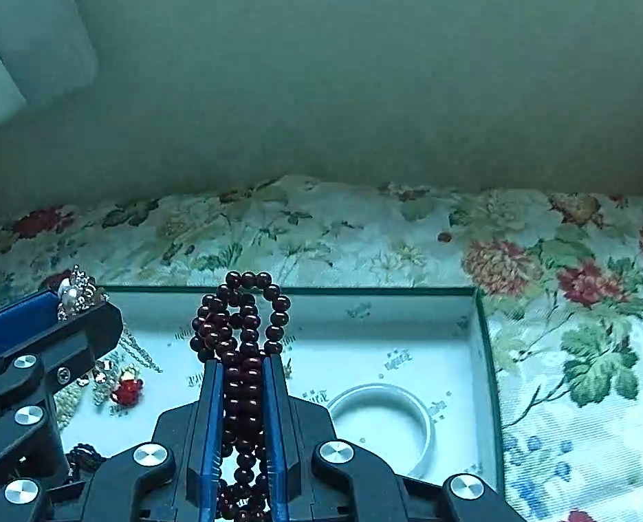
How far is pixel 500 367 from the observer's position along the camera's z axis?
0.253m

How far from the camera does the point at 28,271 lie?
39.8 cm

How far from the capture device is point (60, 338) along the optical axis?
116 millimetres

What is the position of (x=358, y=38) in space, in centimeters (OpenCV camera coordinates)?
(4.6, -22.5, 38.9)

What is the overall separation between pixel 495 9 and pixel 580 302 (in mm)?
289

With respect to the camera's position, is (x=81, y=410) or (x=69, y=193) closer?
(x=81, y=410)

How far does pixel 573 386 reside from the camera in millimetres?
234

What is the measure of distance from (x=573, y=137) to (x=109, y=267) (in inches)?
21.66

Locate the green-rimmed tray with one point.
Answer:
[483,351]

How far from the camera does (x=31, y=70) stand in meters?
0.313

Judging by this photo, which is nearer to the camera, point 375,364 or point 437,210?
point 375,364

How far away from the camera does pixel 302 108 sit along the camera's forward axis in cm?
44.5

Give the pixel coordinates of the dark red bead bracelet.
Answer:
[243, 351]

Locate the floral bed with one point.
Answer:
(638,344)

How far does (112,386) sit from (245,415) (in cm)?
20.0

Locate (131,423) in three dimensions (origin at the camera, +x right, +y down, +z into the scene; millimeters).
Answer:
(-121, 107, 241)

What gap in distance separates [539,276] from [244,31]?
0.364 m

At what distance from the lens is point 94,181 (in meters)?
0.493

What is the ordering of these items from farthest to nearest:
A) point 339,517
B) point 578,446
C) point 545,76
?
point 545,76, point 578,446, point 339,517

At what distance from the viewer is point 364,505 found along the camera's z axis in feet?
0.203
